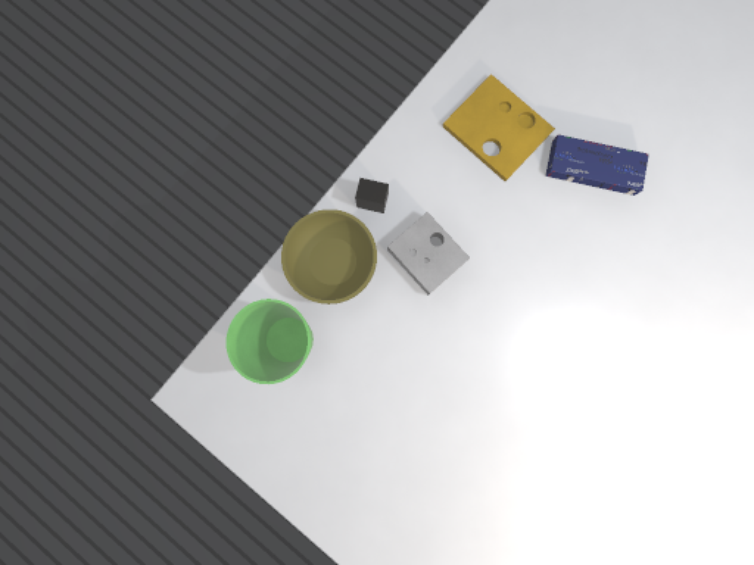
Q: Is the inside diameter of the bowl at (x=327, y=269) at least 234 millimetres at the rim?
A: no
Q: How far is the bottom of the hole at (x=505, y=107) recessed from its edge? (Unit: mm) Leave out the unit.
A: 6
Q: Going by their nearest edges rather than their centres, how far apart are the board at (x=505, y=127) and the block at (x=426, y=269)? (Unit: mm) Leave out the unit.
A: 110
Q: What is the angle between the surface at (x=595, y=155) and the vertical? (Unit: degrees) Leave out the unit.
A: 90
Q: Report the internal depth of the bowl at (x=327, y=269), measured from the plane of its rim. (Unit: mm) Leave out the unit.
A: 40
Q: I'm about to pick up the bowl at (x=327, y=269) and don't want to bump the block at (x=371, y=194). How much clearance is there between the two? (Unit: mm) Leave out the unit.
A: 21
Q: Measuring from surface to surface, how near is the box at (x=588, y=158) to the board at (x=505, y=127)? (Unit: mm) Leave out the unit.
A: 8
